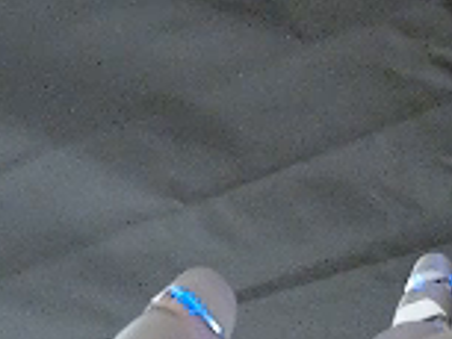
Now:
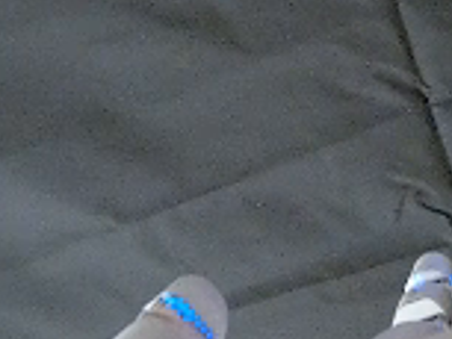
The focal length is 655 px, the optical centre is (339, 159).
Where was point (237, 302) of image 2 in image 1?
[290, 282]
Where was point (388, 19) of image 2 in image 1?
[443, 2]
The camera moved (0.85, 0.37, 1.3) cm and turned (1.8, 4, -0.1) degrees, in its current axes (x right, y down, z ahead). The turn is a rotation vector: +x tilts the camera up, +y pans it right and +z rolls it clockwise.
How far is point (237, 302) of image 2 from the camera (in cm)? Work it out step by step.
Match in image 1: (290, 282)
Lens distortion: small, but non-square pixels can throw off triangulation
Estimated depth ≈ 54.3 cm
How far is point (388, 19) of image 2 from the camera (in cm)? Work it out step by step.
Match in image 1: (443, 2)
Lens distortion: small, but non-square pixels can throw off triangulation
Estimated depth ≈ 55.3 cm
